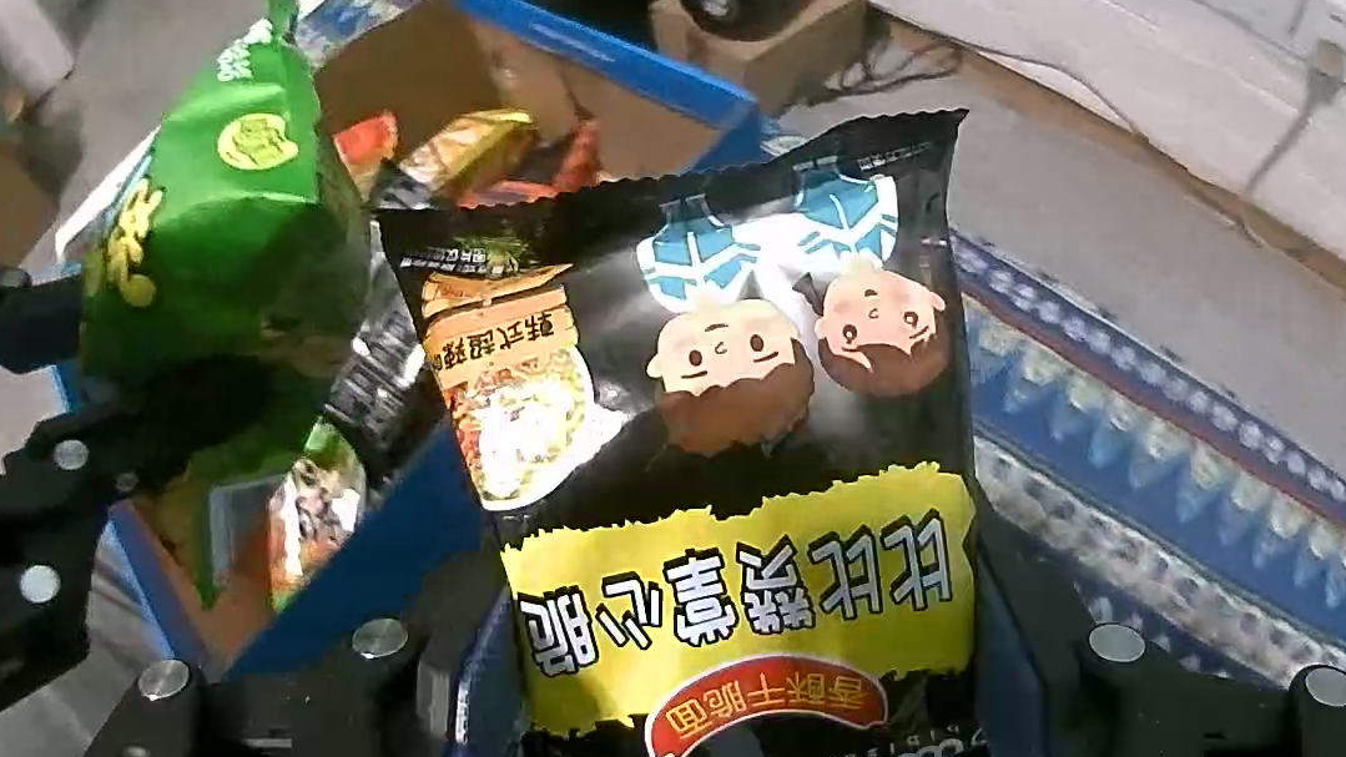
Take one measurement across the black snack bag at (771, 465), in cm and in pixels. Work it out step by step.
Actual size ≈ 6.1 cm
Edges: (492, 519), (970, 428)
Size in pixels = √((970 - 492)² + (519 - 428)²) = 487 px
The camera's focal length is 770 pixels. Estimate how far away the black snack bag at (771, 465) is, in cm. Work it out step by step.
Distance = focal length × actual size / size in pixels = 770 × 6.1 / 487 = 9.6 cm
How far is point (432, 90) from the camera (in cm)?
41.4
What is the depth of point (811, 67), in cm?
93.5
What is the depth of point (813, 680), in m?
0.088
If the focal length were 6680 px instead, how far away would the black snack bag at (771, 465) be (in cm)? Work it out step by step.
Distance = focal length × actual size / size in pixels = 6680 × 6.1 / 487 = 83.7 cm
